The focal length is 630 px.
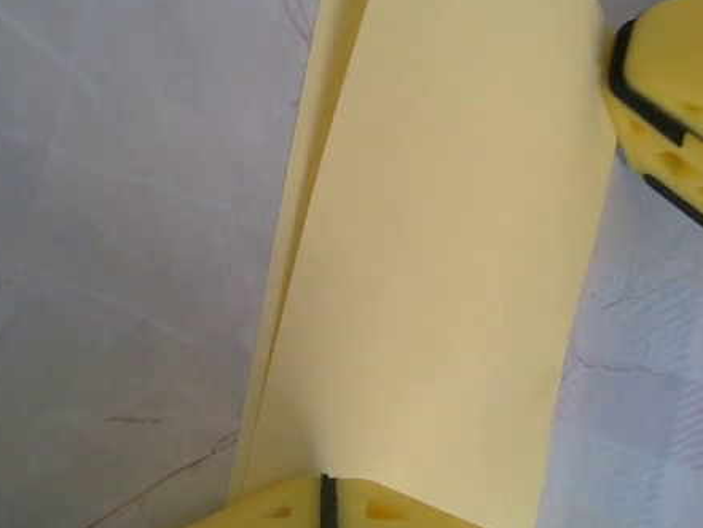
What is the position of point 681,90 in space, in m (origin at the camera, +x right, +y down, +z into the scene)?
(0.061, -0.032, 0.118)

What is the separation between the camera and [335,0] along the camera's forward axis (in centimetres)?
7.9

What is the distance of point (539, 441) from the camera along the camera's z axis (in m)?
0.16

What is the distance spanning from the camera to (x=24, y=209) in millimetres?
55

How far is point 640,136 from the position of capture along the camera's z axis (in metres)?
0.14

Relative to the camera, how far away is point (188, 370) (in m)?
0.07

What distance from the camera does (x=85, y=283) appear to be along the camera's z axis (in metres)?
0.06

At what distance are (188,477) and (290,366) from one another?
0.02m

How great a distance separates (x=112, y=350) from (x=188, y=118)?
1.01 inches

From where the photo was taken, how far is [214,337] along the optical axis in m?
0.07

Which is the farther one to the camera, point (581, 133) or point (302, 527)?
point (581, 133)

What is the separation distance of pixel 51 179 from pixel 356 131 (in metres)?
0.04

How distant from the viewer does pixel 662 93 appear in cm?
12.1

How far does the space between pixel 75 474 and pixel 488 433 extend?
0.300 feet

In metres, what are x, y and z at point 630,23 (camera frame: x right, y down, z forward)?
(0.057, -0.049, 0.131)

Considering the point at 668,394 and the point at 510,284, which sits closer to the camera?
the point at 510,284
